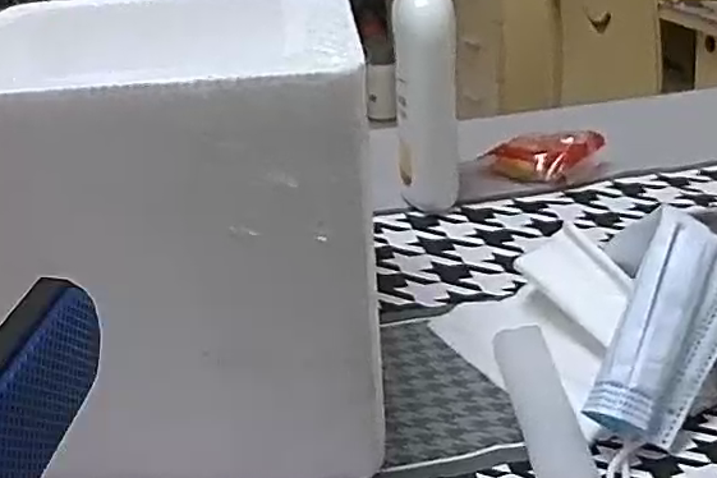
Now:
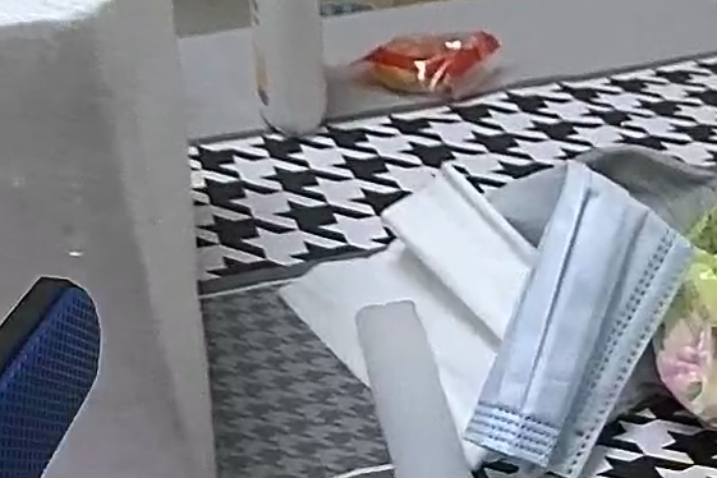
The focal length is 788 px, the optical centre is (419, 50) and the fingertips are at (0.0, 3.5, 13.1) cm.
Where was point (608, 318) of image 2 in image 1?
[692, 320]
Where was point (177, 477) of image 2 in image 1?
[358, 437]
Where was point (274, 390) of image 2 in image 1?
[427, 393]
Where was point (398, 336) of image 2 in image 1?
[527, 351]
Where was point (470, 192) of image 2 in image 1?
[584, 241]
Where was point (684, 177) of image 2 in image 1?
out of view
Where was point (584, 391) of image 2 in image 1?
[674, 378]
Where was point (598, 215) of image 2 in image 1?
[686, 242]
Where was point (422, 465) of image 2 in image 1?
[548, 441]
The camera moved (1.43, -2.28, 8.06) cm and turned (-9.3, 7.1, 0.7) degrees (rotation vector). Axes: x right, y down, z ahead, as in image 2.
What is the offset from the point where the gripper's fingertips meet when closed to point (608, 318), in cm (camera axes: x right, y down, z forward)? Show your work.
Same point in image 1: (692, 320)
Lens distortion: too large to triangulate
Estimated depth ≈ 21.6 cm
Right of the camera ≈ 5.5 cm
Down from the camera ≈ 7.8 cm
From the fingertips = (right, down, depth) - fingertips = (5.5, 7.8, 21.6) - (0.0, 3.5, 13.1) = (5.5, 4.3, 8.5) cm
Between the fingers? no
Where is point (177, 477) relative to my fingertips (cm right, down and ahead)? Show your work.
Same point in image 1: (358, 437)
Lens distortion: too large to triangulate
Estimated depth ≈ 18.4 cm
Right of the camera ≈ -6.6 cm
Down from the camera ≈ 11.6 cm
From the fingertips = (right, down, depth) - fingertips = (-6.6, 11.6, 18.4) - (0.0, 3.5, 13.1) = (-6.6, 8.1, 5.3) cm
Between the fingers? no
